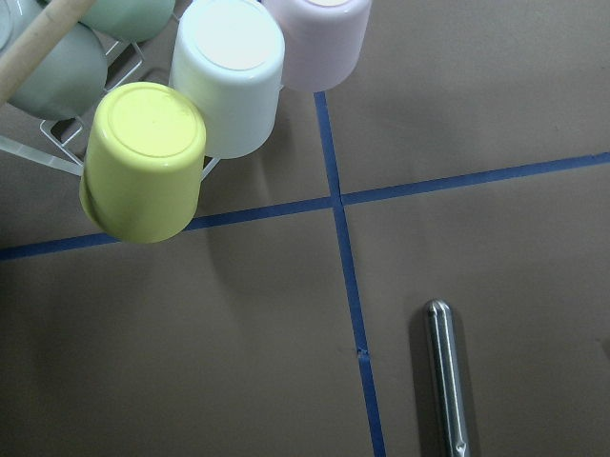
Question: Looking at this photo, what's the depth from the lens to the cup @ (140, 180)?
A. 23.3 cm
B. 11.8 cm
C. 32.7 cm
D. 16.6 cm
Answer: A

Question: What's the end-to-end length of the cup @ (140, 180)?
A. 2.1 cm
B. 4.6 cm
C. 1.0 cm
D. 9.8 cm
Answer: D

